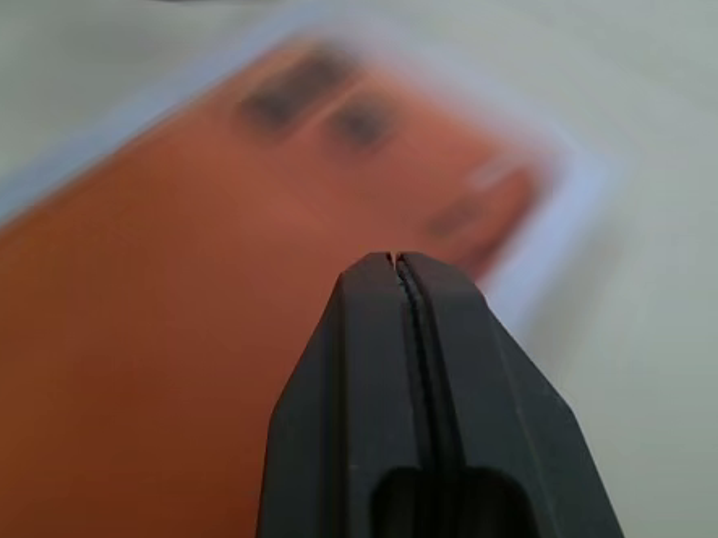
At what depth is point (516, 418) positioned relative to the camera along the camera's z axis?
6.5cm

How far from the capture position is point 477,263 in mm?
149

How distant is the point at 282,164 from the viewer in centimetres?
15.3

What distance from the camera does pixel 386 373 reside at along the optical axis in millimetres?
67

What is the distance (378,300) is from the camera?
0.253ft

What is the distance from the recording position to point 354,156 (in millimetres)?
158

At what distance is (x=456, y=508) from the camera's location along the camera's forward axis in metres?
0.062

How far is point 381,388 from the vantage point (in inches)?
2.58

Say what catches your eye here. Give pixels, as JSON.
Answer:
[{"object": "phone", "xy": [70, 376]}]
